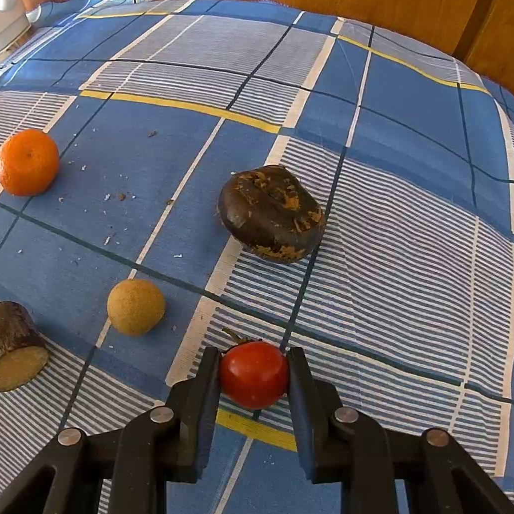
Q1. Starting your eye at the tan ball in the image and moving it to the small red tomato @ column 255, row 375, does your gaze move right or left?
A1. right

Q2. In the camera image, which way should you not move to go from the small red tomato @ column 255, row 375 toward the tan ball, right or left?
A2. right

